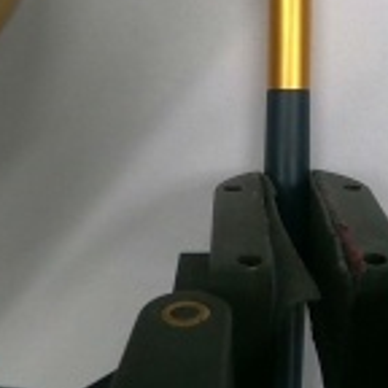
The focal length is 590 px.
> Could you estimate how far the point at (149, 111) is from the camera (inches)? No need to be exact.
Estimated at 4 inches.
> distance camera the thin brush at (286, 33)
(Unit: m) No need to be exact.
Somewhere near 0.10 metres.
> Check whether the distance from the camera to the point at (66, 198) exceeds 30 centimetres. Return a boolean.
false
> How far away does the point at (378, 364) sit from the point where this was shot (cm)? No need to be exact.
7 centimetres, roughly.
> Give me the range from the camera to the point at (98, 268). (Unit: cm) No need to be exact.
Looks like 11 centimetres.
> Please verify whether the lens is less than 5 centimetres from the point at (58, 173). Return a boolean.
false
